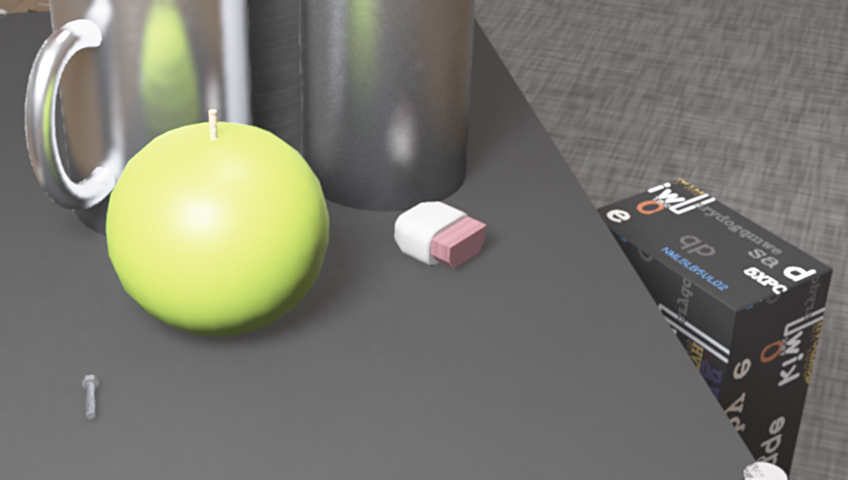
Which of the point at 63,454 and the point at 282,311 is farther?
the point at 282,311

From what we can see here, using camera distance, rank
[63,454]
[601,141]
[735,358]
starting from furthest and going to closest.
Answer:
[601,141]
[735,358]
[63,454]

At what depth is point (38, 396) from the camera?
48.2 centimetres

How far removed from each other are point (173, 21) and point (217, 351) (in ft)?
0.39

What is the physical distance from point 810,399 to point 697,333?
0.23m

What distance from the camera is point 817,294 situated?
2.107 feet

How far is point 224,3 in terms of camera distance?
53.1 cm

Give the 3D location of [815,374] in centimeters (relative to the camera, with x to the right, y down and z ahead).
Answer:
(23.2, 8.0, 85.7)

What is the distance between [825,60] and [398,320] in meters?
0.82

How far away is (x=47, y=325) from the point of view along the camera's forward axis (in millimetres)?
517

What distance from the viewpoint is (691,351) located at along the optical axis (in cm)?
64.1

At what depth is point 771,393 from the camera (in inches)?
25.89

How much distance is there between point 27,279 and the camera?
0.54 metres

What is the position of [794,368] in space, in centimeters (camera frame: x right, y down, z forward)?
(16.9, 5.9, 66.0)

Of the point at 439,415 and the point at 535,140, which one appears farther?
the point at 535,140

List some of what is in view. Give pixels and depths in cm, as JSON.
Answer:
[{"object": "plug", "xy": [439, 234], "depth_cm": 55.1}, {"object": "bolt", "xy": [90, 394], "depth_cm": 47.8}]

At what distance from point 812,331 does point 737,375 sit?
4.7 cm

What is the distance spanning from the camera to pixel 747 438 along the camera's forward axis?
663mm
